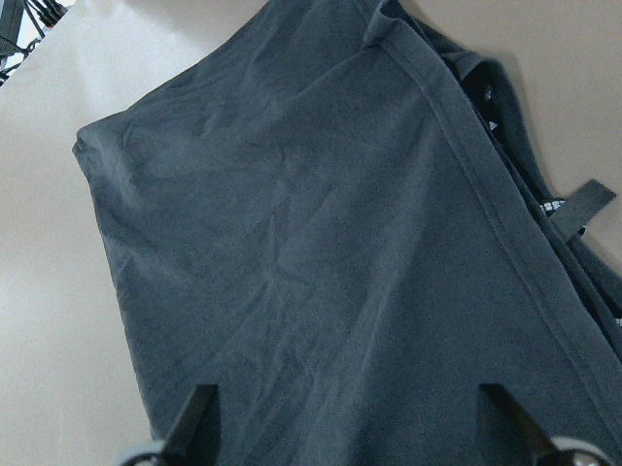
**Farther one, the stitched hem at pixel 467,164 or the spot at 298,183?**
The spot at 298,183, by depth.

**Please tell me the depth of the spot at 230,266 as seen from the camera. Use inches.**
Maybe 13 inches.

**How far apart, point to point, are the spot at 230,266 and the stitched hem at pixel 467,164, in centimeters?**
Estimated: 18 centimeters.

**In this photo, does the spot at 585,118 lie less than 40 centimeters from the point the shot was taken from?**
Yep.

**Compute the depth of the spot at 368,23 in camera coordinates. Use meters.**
The camera is 0.35 meters from the spot at 368,23.

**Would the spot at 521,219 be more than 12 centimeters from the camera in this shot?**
Yep.

